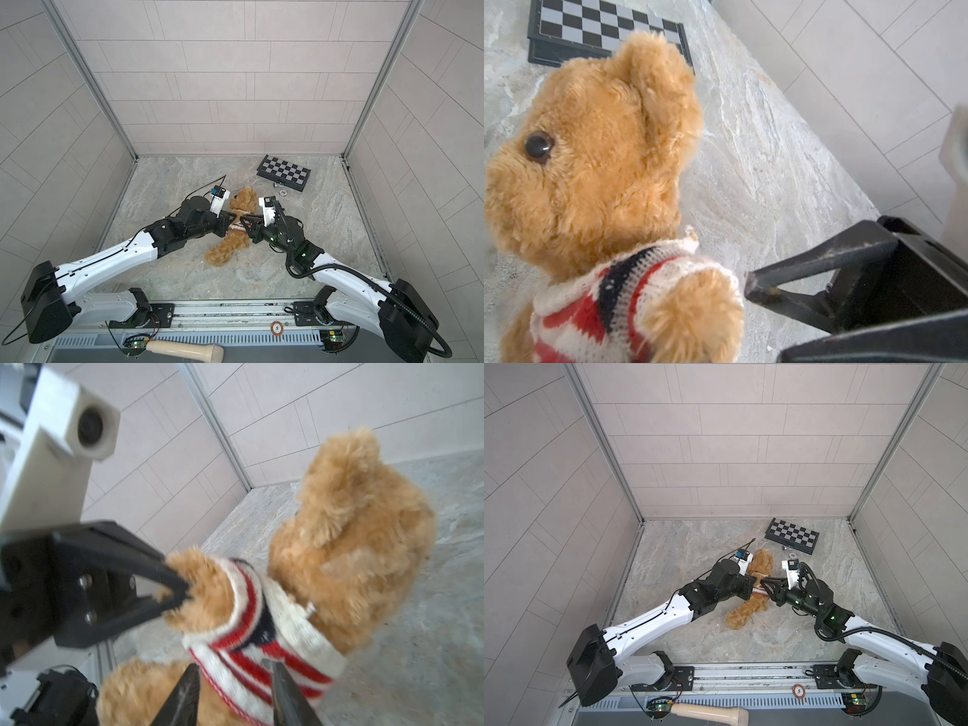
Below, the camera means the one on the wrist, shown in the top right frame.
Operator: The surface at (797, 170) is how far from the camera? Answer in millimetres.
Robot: 562 mm
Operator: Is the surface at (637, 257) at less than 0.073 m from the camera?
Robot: nope
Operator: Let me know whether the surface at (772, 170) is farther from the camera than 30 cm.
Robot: yep
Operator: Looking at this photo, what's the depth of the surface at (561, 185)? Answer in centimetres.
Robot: 12.1 cm
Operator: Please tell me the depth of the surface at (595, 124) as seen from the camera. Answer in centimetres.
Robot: 12.8 cm
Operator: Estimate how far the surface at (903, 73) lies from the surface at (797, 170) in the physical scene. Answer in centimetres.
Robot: 25.6 cm
